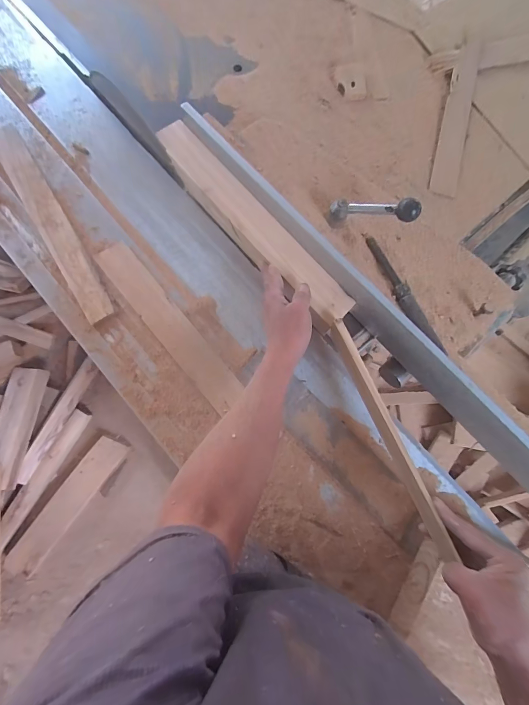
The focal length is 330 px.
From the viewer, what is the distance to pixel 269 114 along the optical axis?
25.36 inches

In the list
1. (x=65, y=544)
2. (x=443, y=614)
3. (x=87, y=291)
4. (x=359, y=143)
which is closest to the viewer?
(x=443, y=614)

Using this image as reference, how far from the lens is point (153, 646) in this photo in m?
0.176

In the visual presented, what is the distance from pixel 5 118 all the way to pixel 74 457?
1.156m

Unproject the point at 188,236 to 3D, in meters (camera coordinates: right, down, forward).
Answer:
(-0.133, -0.204, 0.581)

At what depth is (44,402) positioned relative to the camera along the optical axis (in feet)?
4.232

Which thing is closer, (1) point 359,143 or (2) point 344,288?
(2) point 344,288

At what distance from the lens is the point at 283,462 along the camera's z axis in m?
0.503

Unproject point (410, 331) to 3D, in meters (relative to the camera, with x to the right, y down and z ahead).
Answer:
(0.202, -0.029, 0.455)

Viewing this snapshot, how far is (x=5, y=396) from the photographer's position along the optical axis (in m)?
1.284

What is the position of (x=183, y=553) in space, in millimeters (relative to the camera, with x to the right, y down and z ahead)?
(-59, 147, 241)

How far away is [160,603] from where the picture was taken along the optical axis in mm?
199

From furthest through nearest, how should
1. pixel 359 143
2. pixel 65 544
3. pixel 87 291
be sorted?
pixel 65 544 > pixel 359 143 > pixel 87 291

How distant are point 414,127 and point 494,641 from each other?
795mm

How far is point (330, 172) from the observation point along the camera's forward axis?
0.545 metres

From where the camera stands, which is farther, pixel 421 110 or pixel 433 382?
pixel 421 110

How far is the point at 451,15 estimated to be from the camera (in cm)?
69.0

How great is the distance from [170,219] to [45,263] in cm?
22.4

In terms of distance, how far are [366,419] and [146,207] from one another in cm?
52.7

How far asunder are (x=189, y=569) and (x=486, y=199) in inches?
29.05

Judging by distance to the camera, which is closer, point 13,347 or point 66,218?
point 66,218

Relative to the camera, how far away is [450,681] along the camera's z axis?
15.97 inches

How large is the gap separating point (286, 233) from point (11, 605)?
5.427ft
